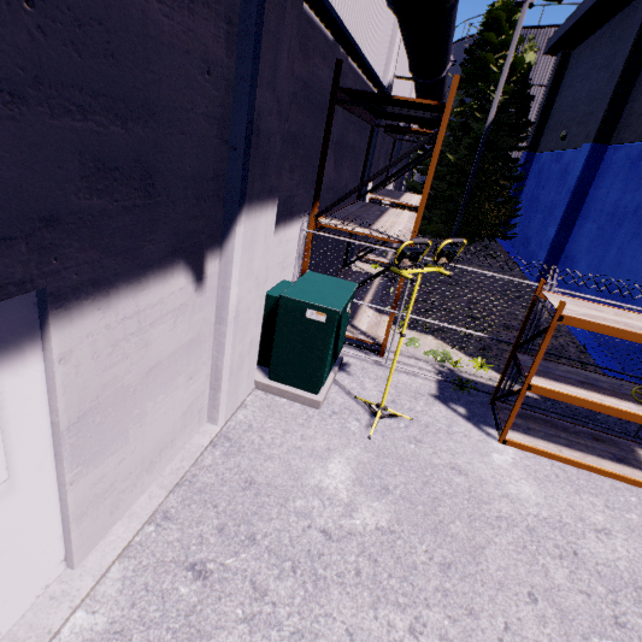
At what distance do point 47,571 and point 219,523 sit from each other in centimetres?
139

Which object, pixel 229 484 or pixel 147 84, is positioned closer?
pixel 147 84

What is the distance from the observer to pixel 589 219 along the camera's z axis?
1242 centimetres

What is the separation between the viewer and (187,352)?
13.1 feet

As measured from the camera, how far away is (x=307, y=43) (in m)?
4.69

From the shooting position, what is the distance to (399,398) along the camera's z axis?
6.37 meters

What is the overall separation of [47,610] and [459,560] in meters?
3.59

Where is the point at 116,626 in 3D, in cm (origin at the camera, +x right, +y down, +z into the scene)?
(-154, 229, 301)

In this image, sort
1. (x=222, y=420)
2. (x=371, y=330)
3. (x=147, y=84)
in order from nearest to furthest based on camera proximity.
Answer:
1. (x=147, y=84)
2. (x=222, y=420)
3. (x=371, y=330)

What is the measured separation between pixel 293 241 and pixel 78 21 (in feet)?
15.1

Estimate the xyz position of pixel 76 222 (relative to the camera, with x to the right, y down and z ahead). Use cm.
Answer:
(-145, -59, 224)

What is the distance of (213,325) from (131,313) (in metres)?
1.46

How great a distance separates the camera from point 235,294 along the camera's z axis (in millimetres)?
4244

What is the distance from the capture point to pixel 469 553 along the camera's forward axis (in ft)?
13.5

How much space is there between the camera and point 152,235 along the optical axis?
2.93 m

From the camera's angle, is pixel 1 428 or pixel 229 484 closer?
pixel 1 428

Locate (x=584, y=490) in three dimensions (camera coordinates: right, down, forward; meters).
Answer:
(3.45, 2.21, 5.23)

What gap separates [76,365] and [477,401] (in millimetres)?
6047

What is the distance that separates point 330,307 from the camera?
519 cm

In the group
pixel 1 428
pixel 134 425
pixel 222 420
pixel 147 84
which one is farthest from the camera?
pixel 222 420

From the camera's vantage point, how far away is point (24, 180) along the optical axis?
6.15ft

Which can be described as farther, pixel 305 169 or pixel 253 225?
pixel 305 169

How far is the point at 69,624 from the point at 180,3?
4527 mm
